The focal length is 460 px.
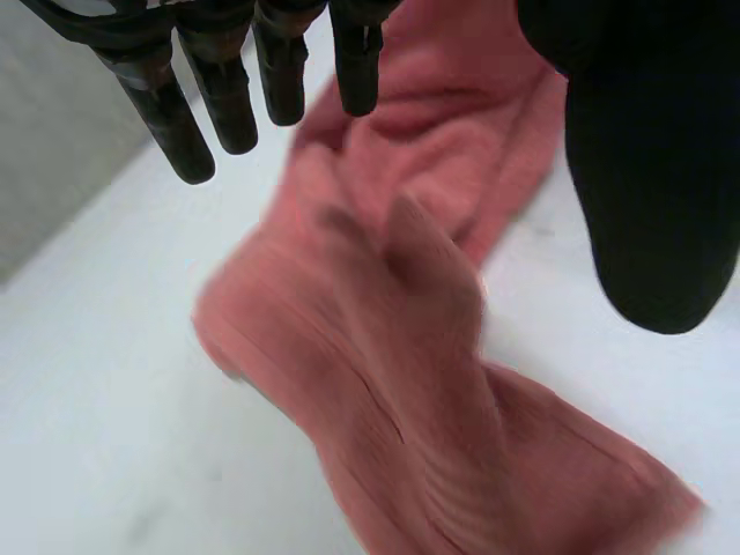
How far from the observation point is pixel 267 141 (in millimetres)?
482

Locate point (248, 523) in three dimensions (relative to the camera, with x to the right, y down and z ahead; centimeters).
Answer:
(-6.8, 13.5, 25.1)

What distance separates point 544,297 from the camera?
26.5 cm

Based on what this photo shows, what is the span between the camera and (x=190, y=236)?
0.436 metres

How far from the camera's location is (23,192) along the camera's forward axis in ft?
2.096

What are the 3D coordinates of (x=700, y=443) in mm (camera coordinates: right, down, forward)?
(148, 73, 202)

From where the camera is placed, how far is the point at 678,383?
8.60 inches

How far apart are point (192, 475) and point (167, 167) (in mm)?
445

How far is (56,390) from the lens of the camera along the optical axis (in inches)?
15.06

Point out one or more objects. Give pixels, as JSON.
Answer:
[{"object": "towel", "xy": [393, 346]}]

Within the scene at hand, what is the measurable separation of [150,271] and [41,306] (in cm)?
18.3

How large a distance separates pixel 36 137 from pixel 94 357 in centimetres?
43.0

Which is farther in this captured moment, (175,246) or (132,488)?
(175,246)

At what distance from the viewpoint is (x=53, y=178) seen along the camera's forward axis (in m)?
0.658

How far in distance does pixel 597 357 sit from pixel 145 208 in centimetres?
50.7

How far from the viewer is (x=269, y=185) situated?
422mm

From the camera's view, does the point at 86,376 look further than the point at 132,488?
Yes

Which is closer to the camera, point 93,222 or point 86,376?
point 86,376
